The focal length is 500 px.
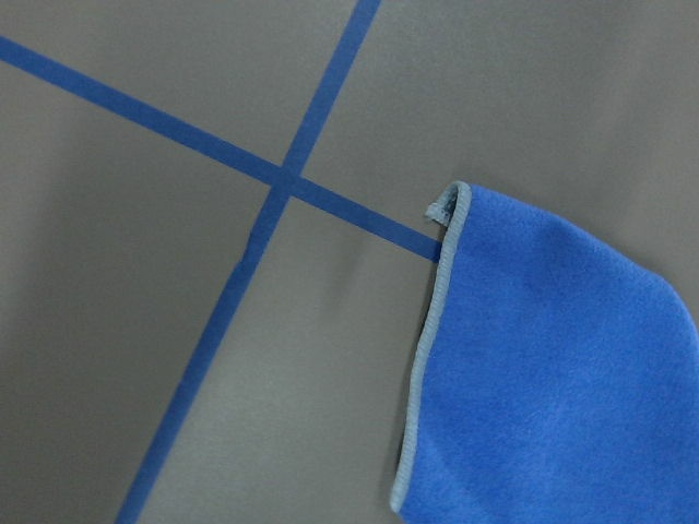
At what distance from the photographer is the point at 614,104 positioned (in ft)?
0.816

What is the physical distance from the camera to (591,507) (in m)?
0.256

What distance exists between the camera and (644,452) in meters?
0.255

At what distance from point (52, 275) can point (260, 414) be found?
4.71 inches

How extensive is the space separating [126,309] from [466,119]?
0.619ft

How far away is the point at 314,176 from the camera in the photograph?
0.798ft

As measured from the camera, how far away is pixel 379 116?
0.243m

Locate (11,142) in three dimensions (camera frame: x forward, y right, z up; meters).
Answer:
(0.234, -0.158, 0.055)

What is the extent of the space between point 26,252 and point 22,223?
0.55 inches

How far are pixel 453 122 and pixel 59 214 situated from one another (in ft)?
0.633

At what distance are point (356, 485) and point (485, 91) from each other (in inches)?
8.15

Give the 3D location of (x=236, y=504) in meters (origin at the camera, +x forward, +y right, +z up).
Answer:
(0.255, -0.058, -0.124)

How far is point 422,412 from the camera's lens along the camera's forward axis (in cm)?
24.1

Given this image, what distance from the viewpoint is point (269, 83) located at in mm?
238

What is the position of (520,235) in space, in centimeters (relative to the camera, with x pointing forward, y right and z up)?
(23.7, 8.0, 1.2)

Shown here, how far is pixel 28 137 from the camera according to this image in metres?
0.234

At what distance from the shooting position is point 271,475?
255 mm

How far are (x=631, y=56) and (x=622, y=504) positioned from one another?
226 millimetres
